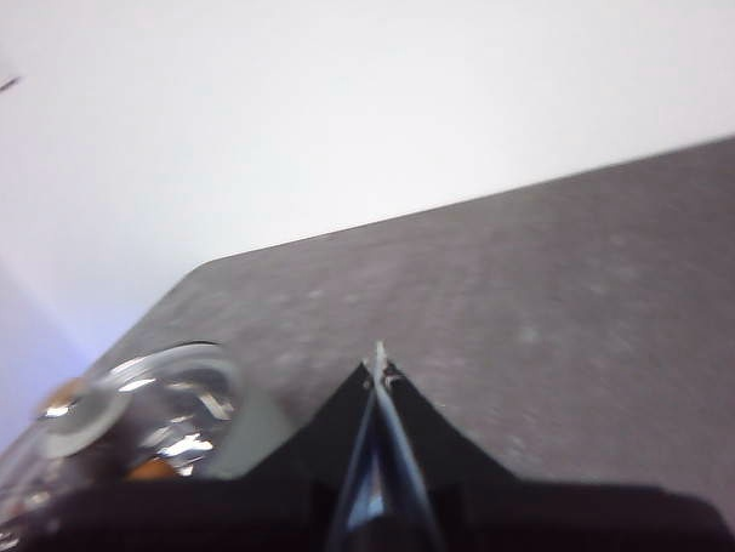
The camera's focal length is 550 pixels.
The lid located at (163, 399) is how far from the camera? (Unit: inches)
20.8 inches
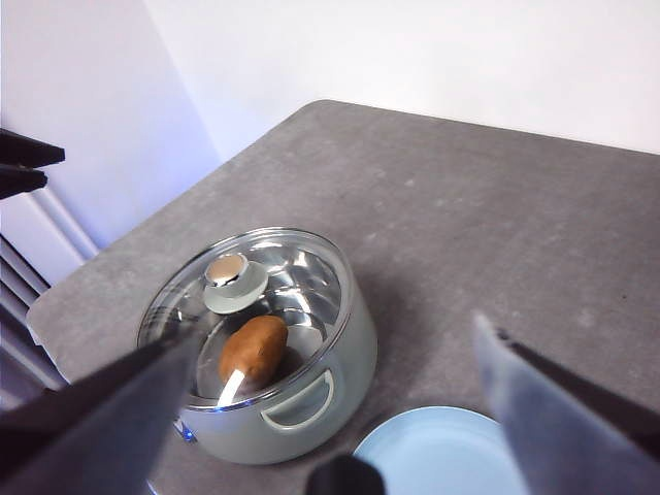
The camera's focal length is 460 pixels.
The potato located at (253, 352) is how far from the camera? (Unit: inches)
19.4 inches
